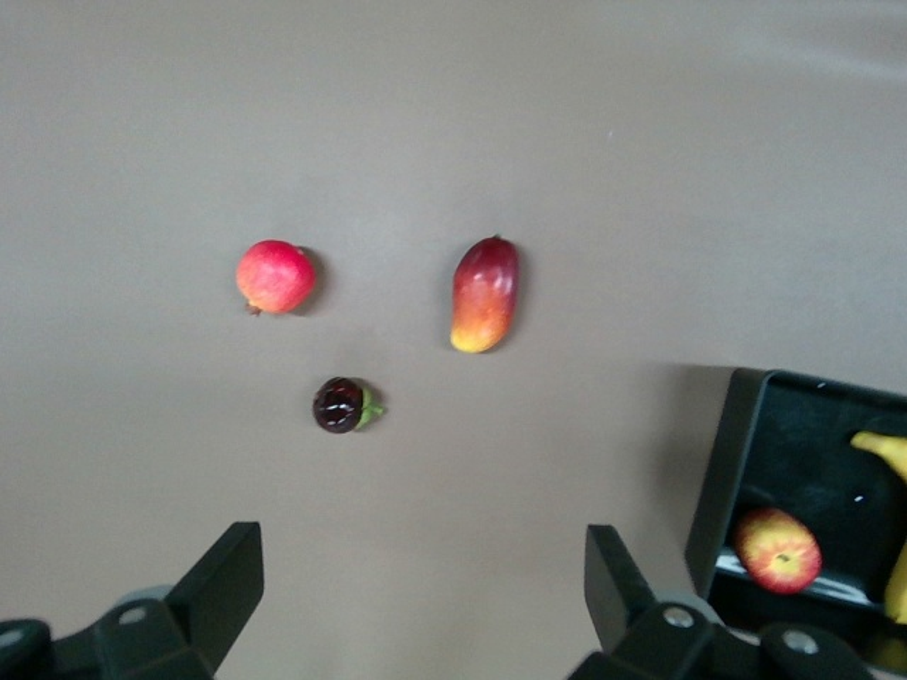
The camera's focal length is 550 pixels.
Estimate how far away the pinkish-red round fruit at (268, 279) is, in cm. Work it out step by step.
Real size ≈ 7.9 cm
Edge pixels: (241, 291), (310, 261)
Size in the image = √((310 − 241)² + (291 − 261)²) = 75 px
Distance = focal length × real size ÷ size in the image = 550 × 7.9 ÷ 75 = 57.9 cm
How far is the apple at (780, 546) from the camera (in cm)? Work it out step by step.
Real size ≈ 6.8 cm
Edge pixels: (747, 569), (807, 528)
Size in the image = √((807 − 747)² + (569 − 528)²) = 73 px
Distance = focal length × real size ÷ size in the image = 550 × 6.8 ÷ 73 = 51.2 cm
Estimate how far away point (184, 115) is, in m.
0.64
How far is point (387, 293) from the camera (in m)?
0.62
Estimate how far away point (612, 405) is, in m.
0.59
